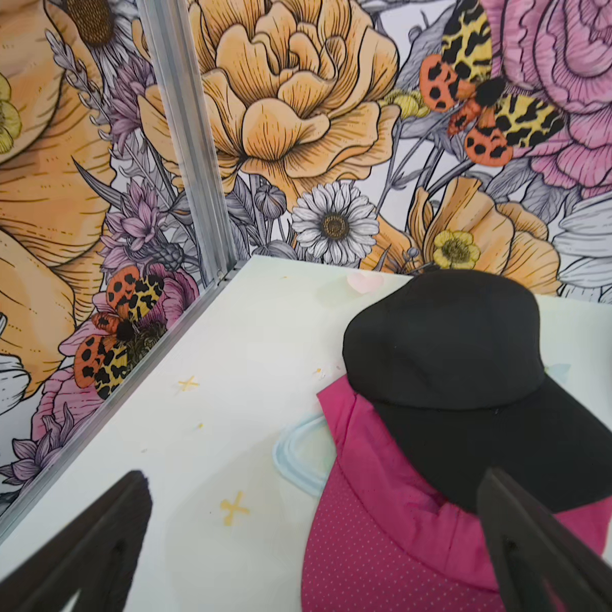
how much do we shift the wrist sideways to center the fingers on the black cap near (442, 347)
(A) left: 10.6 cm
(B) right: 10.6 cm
B
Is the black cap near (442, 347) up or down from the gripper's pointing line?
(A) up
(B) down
B
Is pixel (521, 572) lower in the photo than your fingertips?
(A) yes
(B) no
A
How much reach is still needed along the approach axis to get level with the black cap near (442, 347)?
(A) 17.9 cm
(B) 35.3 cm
A
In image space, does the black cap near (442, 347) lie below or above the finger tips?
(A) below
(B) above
B
